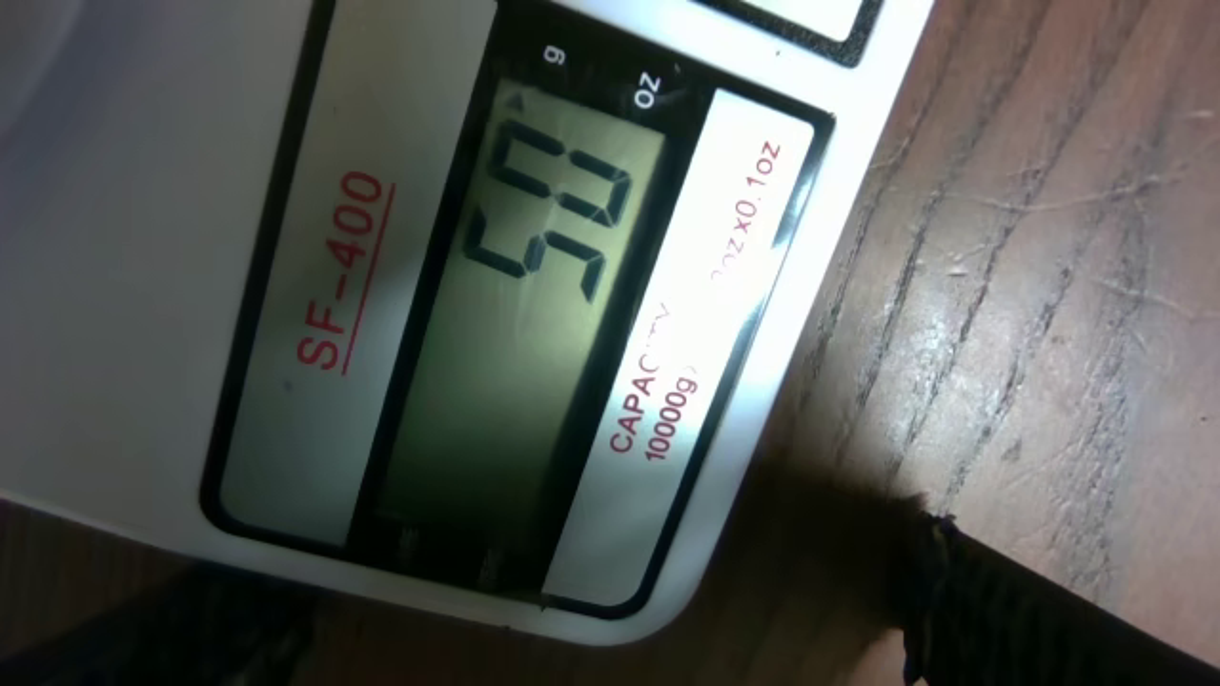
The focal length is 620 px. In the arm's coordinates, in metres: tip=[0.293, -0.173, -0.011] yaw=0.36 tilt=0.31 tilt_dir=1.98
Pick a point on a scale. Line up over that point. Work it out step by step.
Scale: at (422, 237)
Where the gripper would land: (606, 563)
Offset right in the image ≈ -0.020 m
Offset up in the image ≈ 0.048 m
Image right, in the arm's axes = (cos(yaw), sin(yaw)) = (cos(0.36), sin(0.36)) = (0.936, 0.352)
Image up, in the arm's axes = (-sin(yaw), cos(yaw)) = (-0.352, 0.936)
Move = offset right × image right + offset up × image up = -0.020 × (0.936, 0.352) + 0.048 × (-0.352, 0.936) = (-0.036, 0.038) m
New position = tip + move = (0.293, -0.173) + (-0.036, 0.038) = (0.257, -0.135) m
Length of the move = √((-0.036)² + 0.038²) = 0.052 m
Lined up to begin with (within 0.02 m)? 0.052 ≥ 0.02, so no
